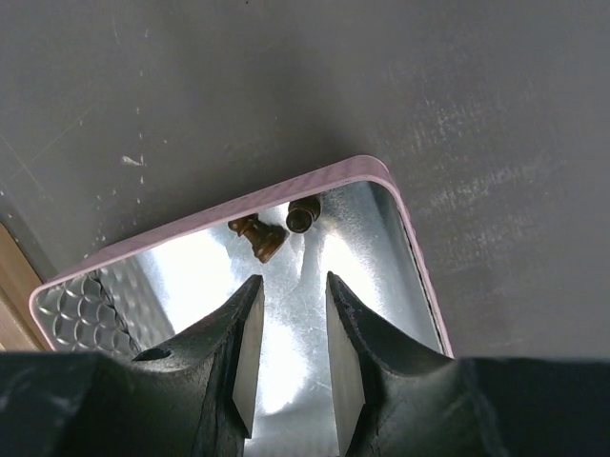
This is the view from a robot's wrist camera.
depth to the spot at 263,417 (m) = 0.230
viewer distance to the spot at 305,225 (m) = 0.158
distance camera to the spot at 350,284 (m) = 0.195
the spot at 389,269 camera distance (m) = 0.189
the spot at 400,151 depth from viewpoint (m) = 0.173
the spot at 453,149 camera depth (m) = 0.170
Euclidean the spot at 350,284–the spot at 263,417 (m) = 0.107
